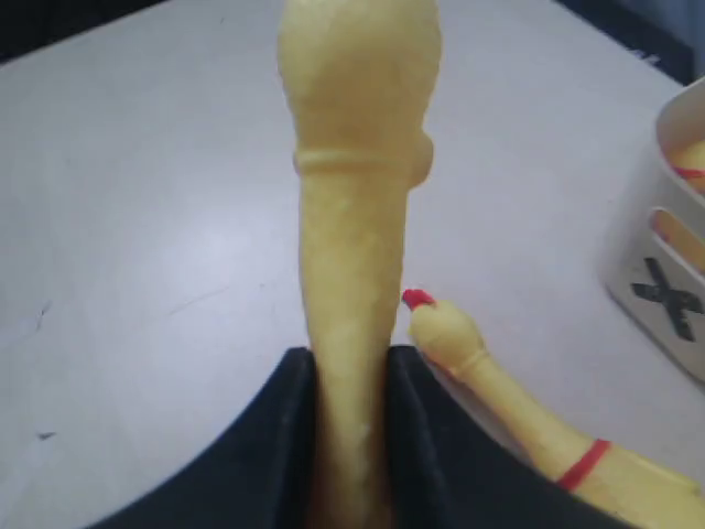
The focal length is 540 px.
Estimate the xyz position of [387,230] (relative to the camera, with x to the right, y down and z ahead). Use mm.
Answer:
(8, -2, 115)

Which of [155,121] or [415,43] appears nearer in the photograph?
[415,43]

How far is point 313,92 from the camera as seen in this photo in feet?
0.36

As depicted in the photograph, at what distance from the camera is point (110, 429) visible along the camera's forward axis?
40.9 cm

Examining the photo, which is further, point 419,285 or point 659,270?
point 419,285

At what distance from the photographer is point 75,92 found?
0.64m

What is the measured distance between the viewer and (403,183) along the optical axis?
0.390 ft

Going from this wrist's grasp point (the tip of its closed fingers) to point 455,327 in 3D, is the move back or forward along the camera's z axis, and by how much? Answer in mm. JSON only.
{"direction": "forward", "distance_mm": 246}

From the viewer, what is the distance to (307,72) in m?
0.11

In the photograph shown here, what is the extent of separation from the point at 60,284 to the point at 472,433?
1.604ft

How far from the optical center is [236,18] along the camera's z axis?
0.69 m

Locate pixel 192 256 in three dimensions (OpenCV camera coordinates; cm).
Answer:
(-14.3, 1.3, 49.0)

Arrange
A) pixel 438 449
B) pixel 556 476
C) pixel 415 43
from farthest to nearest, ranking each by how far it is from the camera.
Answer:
pixel 556 476
pixel 415 43
pixel 438 449

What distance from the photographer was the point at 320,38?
0.11 m

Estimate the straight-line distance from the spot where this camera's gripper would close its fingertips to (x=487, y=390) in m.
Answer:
0.26

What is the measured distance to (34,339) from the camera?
0.46 m

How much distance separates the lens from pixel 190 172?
21.59 inches

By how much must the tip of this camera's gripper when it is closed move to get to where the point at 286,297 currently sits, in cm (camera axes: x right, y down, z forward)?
(-5.3, 1.5, 33.8)

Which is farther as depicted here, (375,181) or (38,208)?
(38,208)

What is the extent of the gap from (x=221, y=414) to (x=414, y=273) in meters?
0.19

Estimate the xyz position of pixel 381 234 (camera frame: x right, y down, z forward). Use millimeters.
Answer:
(7, -2, 114)

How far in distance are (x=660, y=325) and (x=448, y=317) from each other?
0.16m

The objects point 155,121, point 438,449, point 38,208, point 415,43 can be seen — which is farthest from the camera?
point 155,121

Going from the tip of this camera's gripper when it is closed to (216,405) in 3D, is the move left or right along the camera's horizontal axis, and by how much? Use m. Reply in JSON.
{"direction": "left", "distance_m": 0.101}

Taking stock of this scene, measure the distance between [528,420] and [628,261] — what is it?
0.14 metres

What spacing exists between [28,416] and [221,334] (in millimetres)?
156

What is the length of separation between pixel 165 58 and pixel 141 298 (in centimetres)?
32.9
